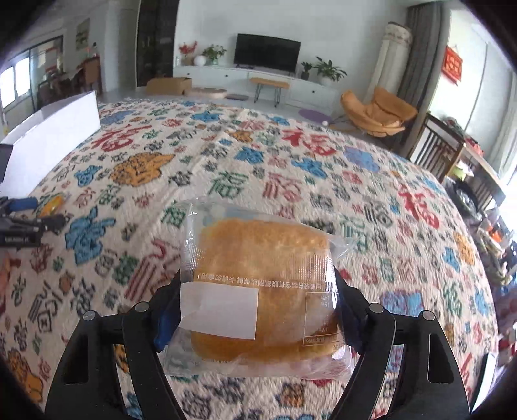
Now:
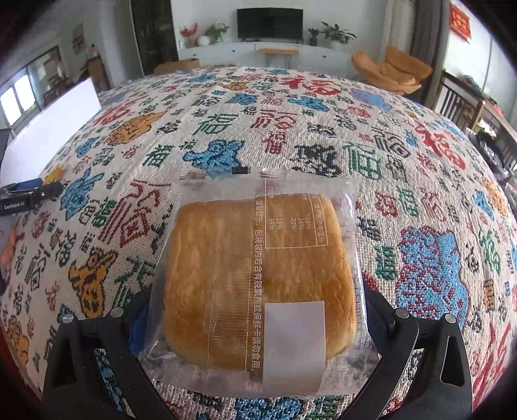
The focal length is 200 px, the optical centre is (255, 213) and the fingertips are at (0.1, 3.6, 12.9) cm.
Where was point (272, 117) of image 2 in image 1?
[279, 183]
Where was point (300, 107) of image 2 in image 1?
[303, 173]
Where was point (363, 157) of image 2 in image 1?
[355, 232]
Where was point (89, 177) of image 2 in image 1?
[98, 219]
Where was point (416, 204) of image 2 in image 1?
[392, 271]
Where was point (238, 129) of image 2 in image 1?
[251, 197]
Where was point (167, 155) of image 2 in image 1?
[185, 215]
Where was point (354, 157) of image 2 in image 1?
[348, 233]
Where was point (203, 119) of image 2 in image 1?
[214, 175]
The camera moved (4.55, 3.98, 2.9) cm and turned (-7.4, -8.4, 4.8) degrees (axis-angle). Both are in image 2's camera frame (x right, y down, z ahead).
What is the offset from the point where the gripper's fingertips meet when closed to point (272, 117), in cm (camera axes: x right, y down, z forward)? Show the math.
In image 1: (279, 183)
Lens distortion: small
Without the rotation = (279, 183) rotated by (7.4, 8.4, -4.8) degrees = (307, 151)
Parallax in x = 307 - 272 = 35 px
Pixels from centre = 307 - 255 = 52 px
Depth = (focal length * move right - pixels from centre * move ahead) / parallax = (200 * 4.55 - 52 * 2.9) / 35 = (910 - 150.8) / 35 = 759.2 / 35 = 21.7 cm
Right of the camera ≈ 2.0 cm
Down from the camera ≈ -11.4 cm
From the fingertips = (right, down, depth) - fingertips = (2.0, -11.4, 21.7) - (0.1, 3.6, 12.9) = (1.9, -15.0, 8.8) cm
If I closed now, would that point be between the fingertips? no
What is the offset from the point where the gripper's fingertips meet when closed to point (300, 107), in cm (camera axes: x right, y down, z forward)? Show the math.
In image 1: (303, 173)
Lens distortion: too large to triangulate
Estimated depth ≈ 24.1 cm
Right of the camera ≈ 6.1 cm
Down from the camera ≈ -14.5 cm
From the fingertips = (right, down, depth) - fingertips = (6.1, -14.5, 24.1) - (0.1, 3.6, 12.9) = (6.0, -18.1, 11.2) cm
If I closed now, would that point be between the fingertips? no
